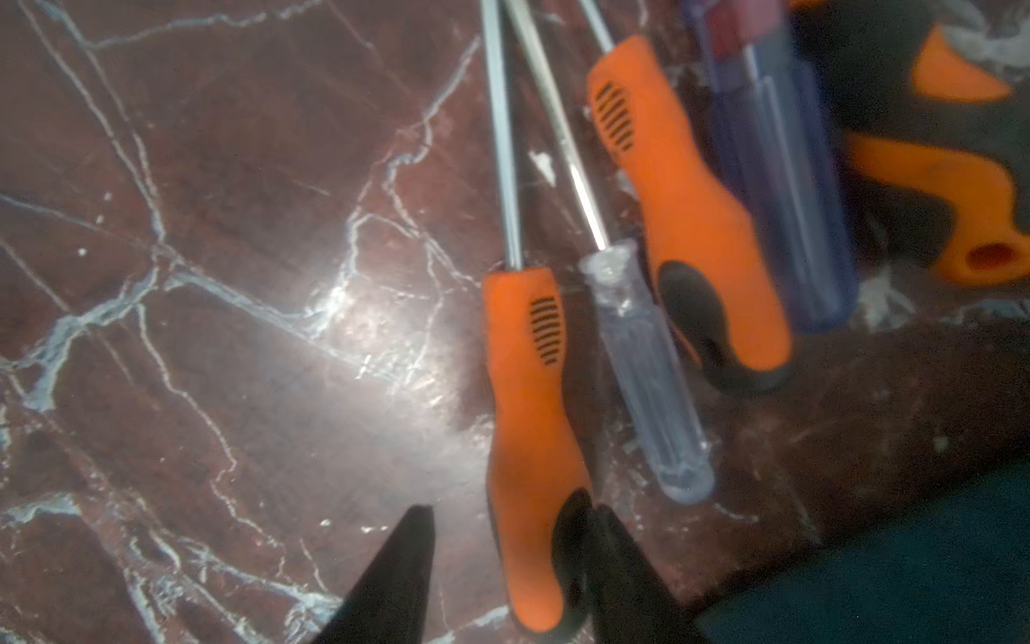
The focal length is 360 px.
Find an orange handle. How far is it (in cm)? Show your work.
Pixel: (710, 276)
Opposite edges: (624, 41), (754, 391)
Span in the image = sqrt((754 - 624)^2 + (391 - 41)^2) = 373 px
Physical span ≈ 8.0 cm
Distance from the camera = focal length * physical span / span in the image = 360 * 8.0 / 373 = 7.7 cm
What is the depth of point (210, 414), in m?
0.124
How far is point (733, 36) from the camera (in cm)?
7.7
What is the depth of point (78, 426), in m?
0.128
